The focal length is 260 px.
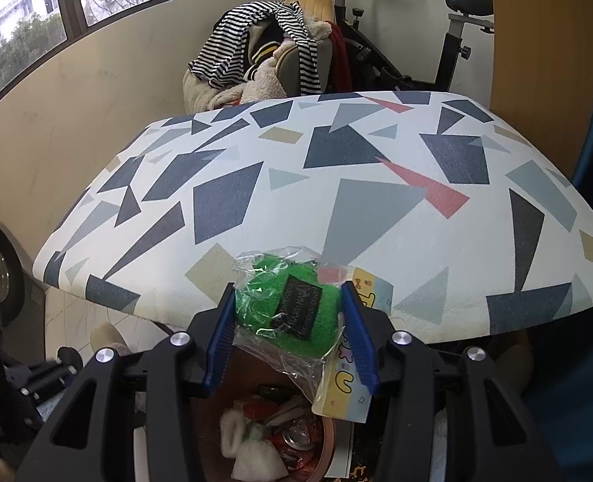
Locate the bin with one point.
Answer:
[324,467]

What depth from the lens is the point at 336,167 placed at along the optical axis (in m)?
0.335

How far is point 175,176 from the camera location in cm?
40.5

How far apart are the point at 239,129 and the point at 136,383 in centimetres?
51.5

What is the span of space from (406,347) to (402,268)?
0.155 meters

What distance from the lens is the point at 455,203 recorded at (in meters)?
0.252

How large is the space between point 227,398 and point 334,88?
1084 mm

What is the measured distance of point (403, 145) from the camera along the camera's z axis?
0.348m

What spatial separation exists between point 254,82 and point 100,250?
73.4 centimetres

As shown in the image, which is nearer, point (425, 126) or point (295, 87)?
point (425, 126)

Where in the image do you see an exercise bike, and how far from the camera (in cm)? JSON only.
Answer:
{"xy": [449, 59], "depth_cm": 66.6}

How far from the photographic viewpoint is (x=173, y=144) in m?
0.520

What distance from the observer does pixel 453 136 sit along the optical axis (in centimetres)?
34.9

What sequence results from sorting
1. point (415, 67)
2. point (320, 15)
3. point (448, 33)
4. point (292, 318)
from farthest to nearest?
point (415, 67) → point (320, 15) → point (448, 33) → point (292, 318)

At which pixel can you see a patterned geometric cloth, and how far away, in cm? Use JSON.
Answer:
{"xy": [333, 191], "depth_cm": 30.1}

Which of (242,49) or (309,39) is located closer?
(309,39)

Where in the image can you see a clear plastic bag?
(286,310)

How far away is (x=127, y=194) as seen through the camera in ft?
1.323

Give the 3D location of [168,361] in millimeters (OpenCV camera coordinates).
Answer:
(-38, 36, 65)

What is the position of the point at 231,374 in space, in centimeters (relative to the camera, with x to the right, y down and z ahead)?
(-11.2, 23.5, 40.5)

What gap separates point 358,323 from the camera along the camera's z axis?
89 millimetres
